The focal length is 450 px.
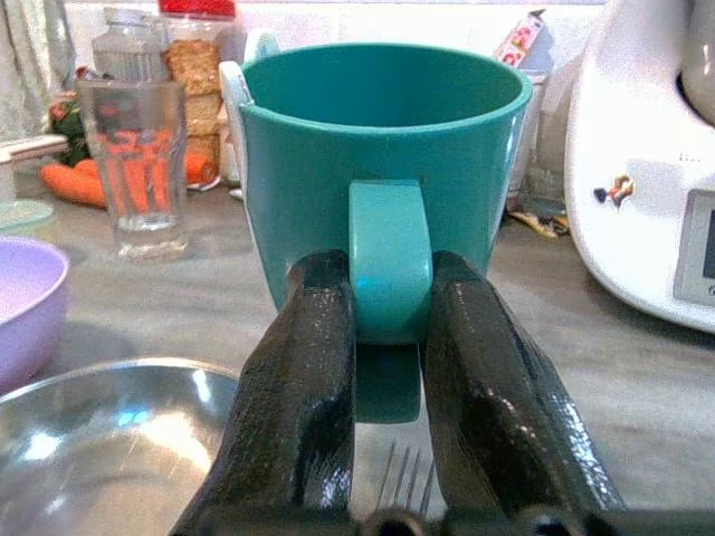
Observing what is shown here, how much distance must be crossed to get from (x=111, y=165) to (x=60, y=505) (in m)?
0.274

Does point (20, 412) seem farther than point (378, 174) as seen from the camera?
Yes

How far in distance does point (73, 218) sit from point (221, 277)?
0.792 feet

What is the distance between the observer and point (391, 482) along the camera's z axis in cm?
19.5

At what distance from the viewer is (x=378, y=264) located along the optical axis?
8.1 centimetres

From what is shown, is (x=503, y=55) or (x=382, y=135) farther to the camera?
(x=503, y=55)

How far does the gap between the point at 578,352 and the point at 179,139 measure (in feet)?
1.147

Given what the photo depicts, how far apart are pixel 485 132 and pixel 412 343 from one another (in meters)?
0.047

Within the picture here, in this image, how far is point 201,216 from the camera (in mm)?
527

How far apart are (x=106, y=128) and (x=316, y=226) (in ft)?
1.065

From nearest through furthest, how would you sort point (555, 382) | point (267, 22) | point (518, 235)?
point (555, 382) < point (518, 235) < point (267, 22)

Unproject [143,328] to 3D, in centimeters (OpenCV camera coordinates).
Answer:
(-14.4, 4.5, 30.6)

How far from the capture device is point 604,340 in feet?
1.030

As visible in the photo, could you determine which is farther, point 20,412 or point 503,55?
point 503,55

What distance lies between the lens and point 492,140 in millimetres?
98

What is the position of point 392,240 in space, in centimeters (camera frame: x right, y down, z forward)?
(0.7, -0.4, 8.4)

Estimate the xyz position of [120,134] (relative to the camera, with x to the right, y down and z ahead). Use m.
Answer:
(-0.187, -0.101, 0.358)

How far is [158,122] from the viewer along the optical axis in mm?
362

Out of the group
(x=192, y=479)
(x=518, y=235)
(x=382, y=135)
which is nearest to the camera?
(x=382, y=135)

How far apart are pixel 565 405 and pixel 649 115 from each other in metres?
0.383

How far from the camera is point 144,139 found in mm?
365

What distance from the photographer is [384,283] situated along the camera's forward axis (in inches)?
3.12

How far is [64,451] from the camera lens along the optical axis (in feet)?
0.641
